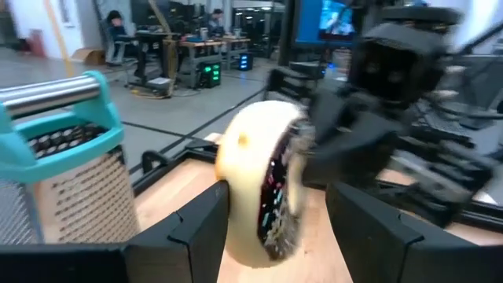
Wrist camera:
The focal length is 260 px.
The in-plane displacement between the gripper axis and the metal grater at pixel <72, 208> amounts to 18 centimetres to the left and 9 centimetres down.
